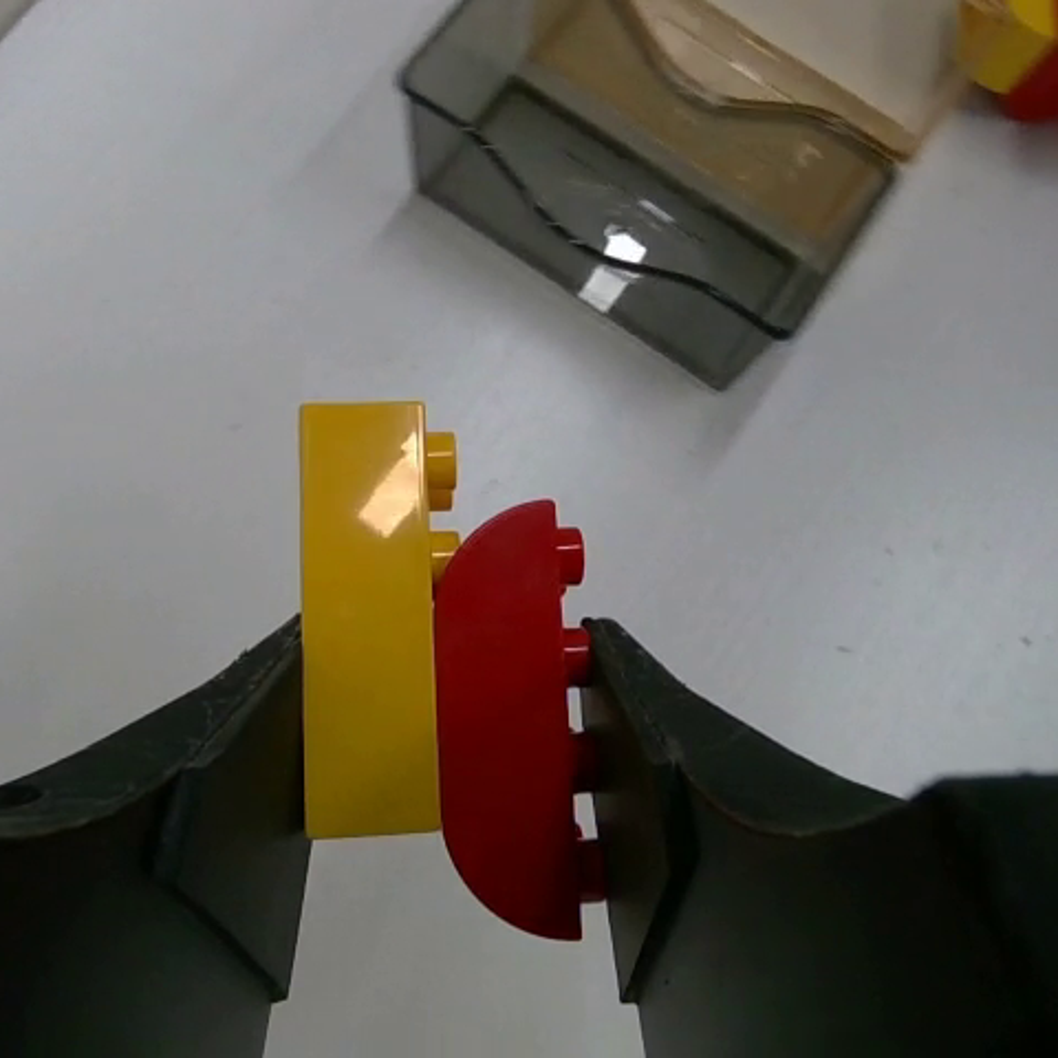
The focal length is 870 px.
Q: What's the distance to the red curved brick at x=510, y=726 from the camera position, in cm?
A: ~12.4 cm.
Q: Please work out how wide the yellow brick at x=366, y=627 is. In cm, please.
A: ~1.9 cm.
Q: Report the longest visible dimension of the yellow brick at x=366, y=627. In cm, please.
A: ~6.4 cm.
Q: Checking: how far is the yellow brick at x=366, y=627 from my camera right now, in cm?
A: ~12.6 cm.
